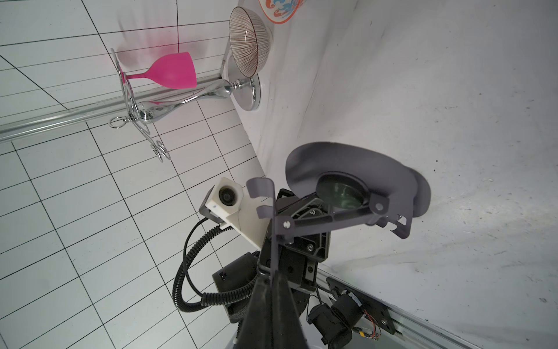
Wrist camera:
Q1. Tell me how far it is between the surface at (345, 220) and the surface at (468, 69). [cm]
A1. ~19.5 centimeters.

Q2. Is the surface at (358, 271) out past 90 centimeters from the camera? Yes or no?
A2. No.

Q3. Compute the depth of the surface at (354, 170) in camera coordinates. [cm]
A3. ~14.6 centimeters.

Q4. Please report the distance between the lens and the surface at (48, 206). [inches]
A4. ~21.6 inches.

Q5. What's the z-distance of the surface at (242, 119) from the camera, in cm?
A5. ~69.5 centimeters.

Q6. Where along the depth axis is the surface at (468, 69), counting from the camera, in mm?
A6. ~193 millimeters.

